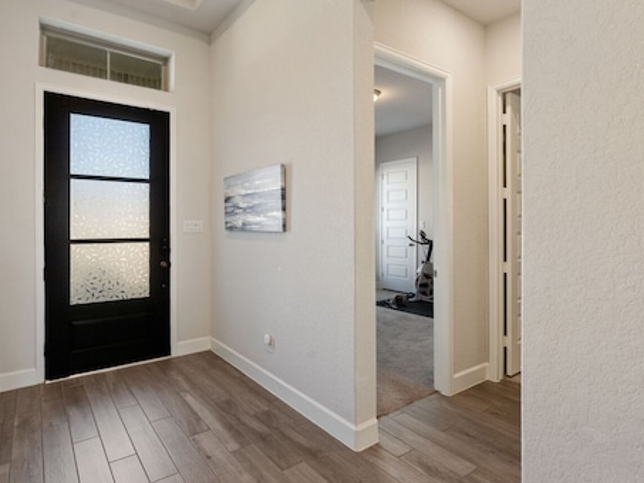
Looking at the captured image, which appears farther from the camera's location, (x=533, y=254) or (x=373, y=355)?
(x=373, y=355)

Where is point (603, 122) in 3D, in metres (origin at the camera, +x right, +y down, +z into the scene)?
(0.84, -0.37, 1.23)

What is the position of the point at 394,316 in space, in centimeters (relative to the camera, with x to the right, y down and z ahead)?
(91, 97, 510)

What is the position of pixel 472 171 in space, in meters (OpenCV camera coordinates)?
(1.11, -0.54, 2.94)

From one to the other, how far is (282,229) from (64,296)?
5.90ft

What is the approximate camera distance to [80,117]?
265 centimetres

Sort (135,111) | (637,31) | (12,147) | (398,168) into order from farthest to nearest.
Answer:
1. (398,168)
2. (135,111)
3. (12,147)
4. (637,31)

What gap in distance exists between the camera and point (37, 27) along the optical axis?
242 cm

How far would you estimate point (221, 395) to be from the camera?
2.53m

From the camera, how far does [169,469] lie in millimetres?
1745

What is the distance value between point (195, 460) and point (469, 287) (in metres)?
2.19

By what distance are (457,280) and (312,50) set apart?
6.16 ft

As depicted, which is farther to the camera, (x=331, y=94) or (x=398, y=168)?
(x=398, y=168)

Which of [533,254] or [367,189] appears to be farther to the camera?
[367,189]

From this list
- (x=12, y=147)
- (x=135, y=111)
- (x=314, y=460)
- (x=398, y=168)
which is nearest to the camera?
(x=314, y=460)

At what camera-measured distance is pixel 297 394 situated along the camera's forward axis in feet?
7.83

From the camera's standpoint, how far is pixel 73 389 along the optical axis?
8.16 feet

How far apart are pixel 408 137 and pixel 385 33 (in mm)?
4718

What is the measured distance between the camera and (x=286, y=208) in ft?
7.97

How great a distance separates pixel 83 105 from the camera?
2.65m

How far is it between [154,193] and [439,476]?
2.78m

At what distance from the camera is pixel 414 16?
101 inches

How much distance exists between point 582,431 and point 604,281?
484 mm
